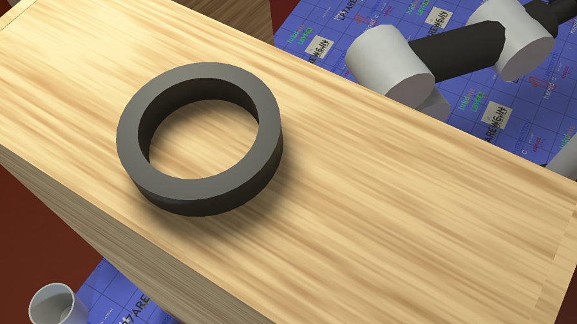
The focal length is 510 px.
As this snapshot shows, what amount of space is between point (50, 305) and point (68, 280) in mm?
816

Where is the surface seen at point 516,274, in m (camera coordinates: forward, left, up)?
(0.282, -0.127, -0.063)

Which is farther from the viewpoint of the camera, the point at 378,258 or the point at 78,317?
the point at 78,317

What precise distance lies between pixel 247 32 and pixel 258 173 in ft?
1.434

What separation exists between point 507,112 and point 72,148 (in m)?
1.011

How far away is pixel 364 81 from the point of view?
0.805 meters

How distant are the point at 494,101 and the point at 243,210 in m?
0.977

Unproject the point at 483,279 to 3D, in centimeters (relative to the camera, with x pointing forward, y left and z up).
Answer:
(28.1, -10.9, -6.6)

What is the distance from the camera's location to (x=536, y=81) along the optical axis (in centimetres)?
116.1

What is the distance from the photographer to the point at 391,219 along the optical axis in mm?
302

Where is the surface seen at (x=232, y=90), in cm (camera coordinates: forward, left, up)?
(33.9, 3.8, 4.8)

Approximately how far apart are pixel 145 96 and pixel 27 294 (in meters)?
1.598

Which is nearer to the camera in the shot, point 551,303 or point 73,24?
point 551,303

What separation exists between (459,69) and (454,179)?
575 millimetres

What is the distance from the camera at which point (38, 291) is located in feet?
2.894

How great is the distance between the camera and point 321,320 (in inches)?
10.84

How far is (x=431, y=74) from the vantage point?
0.784 meters

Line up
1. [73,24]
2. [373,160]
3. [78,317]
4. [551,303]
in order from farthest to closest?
[78,317], [73,24], [373,160], [551,303]

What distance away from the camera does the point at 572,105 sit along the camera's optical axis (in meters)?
1.124

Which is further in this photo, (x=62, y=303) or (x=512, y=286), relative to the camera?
(x=62, y=303)

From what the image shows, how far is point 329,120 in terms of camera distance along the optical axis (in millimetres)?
341

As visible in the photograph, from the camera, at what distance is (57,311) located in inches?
36.92

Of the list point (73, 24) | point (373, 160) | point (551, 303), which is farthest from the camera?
point (73, 24)
